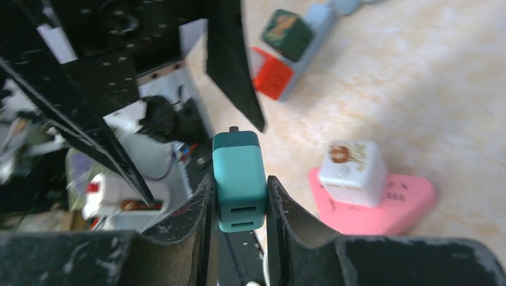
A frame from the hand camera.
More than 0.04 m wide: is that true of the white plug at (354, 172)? yes
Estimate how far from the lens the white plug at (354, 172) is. about 26.9 cm
